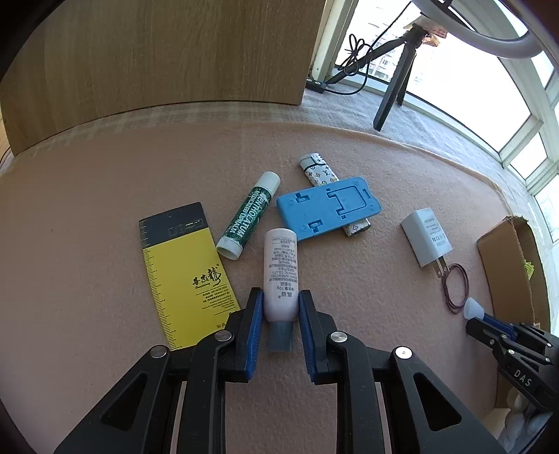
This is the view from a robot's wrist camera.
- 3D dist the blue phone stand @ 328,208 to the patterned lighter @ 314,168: 4.3 cm.
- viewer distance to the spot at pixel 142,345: 10.0 cm.
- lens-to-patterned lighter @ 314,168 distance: 17.5 cm.
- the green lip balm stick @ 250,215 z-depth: 13.7 cm.
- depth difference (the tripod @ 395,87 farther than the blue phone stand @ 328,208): 6.4 cm.
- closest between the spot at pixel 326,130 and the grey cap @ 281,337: The grey cap @ 281,337.
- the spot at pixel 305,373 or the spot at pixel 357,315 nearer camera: The spot at pixel 305,373.
